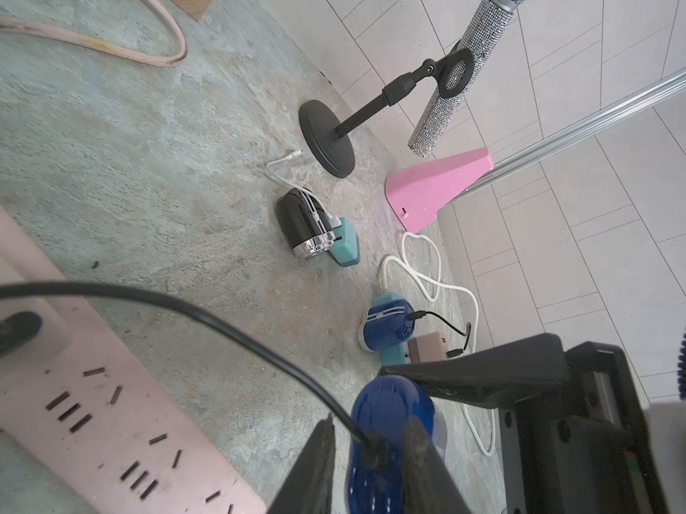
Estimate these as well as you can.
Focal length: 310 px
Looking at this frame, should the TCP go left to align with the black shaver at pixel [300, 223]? Yes.
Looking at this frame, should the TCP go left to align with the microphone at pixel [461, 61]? No.
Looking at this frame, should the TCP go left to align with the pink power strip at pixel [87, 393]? Yes.
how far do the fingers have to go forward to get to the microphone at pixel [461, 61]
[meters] 0.38 m.
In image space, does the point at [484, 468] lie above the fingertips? No.
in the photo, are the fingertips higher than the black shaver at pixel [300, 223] No.
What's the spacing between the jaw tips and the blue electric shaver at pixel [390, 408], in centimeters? 3 cm.
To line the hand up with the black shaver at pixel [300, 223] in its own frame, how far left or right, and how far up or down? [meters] 0.07 m to the left and 0.03 m down.
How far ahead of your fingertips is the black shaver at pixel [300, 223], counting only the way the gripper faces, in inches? 9 in.
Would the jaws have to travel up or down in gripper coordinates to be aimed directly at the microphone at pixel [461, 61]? Up.
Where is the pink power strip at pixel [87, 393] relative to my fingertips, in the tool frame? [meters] 0.14 m to the left, 0.03 m down and 0.04 m forward.
